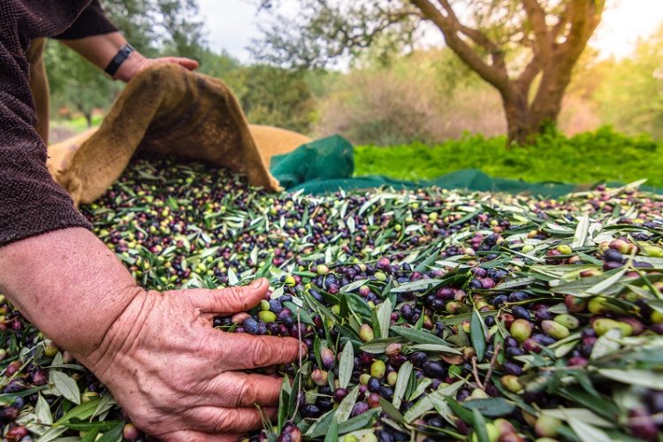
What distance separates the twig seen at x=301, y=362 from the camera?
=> 43.8 centimeters.
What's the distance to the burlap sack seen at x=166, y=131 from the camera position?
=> 87.4 centimeters.
